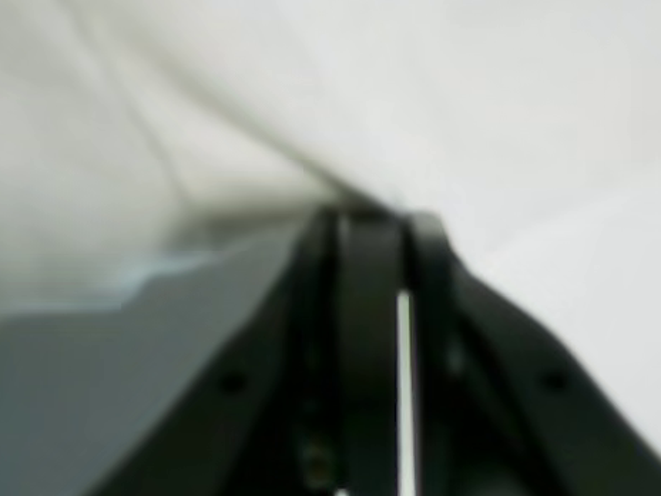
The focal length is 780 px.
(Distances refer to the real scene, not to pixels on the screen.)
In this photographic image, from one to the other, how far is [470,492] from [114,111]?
71mm

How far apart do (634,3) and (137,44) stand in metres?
0.099

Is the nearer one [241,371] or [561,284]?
[241,371]

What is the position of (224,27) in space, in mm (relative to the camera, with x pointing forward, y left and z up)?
(117, 15, 31)

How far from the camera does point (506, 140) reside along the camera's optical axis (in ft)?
0.503

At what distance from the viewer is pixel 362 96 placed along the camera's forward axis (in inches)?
5.25

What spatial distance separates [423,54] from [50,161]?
0.063 meters

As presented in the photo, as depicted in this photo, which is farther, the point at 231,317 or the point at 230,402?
the point at 231,317

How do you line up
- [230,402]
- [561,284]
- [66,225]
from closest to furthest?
[230,402] → [66,225] → [561,284]

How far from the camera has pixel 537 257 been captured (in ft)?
0.562

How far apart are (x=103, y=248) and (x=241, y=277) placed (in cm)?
2.4

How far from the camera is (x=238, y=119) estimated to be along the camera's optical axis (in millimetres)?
123

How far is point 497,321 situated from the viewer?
91 mm

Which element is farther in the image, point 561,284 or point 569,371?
point 561,284

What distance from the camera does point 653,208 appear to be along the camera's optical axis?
0.605 ft

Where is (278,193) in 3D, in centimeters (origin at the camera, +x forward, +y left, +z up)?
(13.2, 0.8, 0.9)

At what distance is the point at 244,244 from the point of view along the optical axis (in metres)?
0.132

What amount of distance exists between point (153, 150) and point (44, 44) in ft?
0.067

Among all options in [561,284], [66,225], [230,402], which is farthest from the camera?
[561,284]

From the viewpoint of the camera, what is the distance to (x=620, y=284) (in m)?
0.190

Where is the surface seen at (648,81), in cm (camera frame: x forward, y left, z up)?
(16.6, -6.9, 3.6)

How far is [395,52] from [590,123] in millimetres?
53

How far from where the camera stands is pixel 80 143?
0.372 ft
